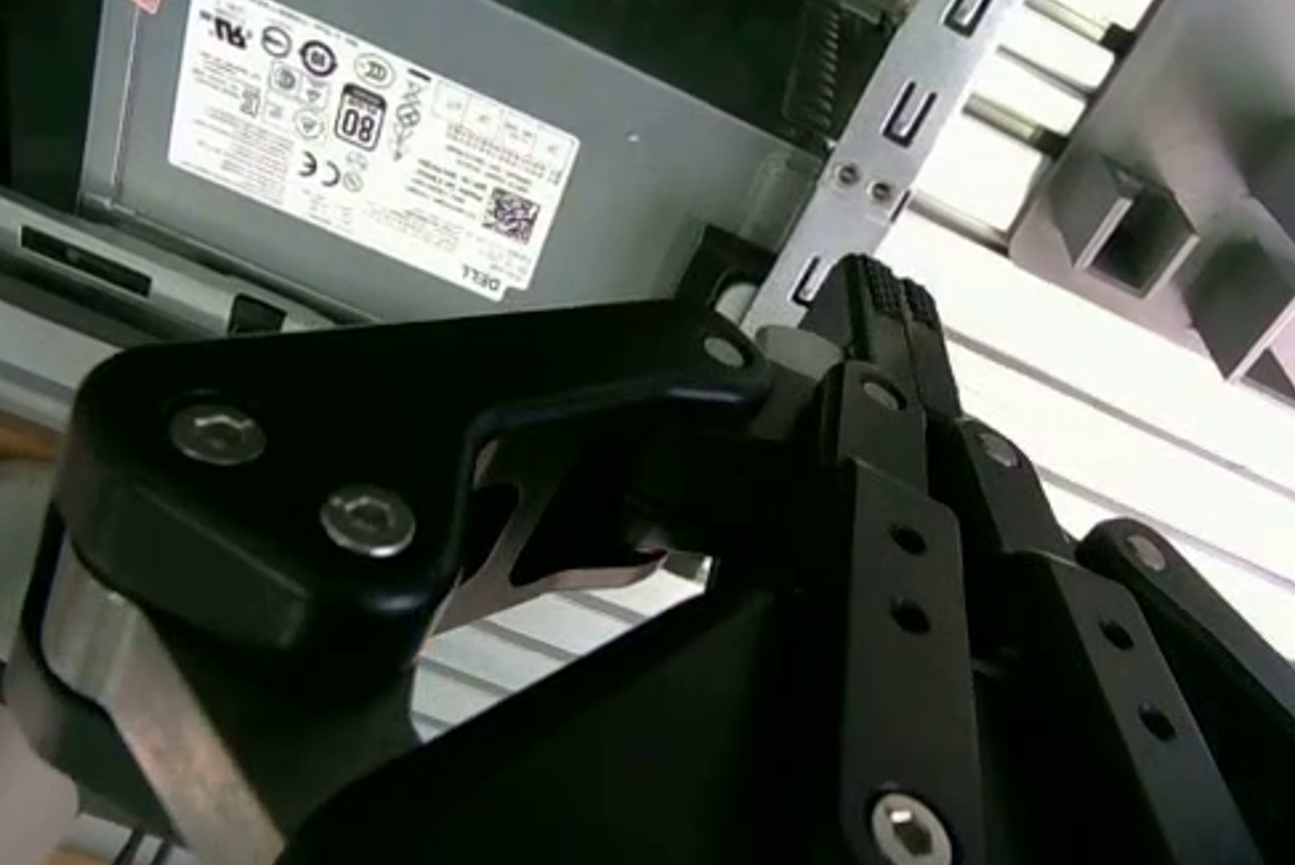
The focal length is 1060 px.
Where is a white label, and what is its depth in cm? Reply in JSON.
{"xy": [301, 115], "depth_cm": 21.0}
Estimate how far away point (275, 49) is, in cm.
20.3
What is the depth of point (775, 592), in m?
0.091
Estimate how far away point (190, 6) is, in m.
0.199
